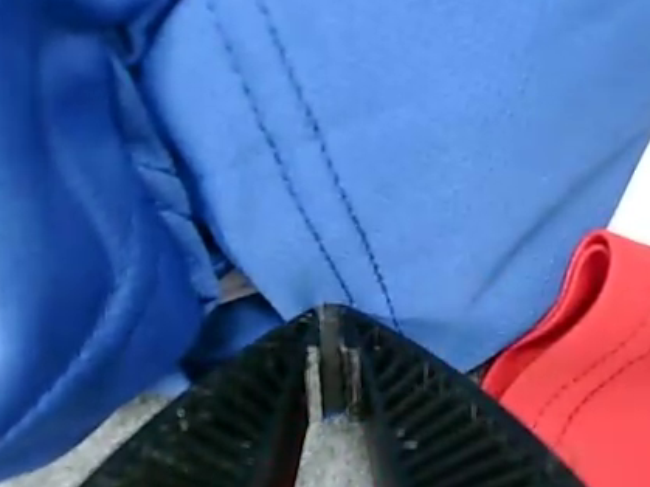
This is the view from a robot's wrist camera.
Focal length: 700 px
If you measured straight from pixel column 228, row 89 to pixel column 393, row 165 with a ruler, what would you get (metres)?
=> 0.023 m
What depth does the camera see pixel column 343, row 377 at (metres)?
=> 0.117 m
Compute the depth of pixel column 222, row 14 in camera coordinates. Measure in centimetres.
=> 8.5 cm
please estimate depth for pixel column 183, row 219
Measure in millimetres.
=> 101 mm
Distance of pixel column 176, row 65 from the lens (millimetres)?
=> 88 mm
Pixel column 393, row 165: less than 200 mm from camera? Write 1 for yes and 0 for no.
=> 1
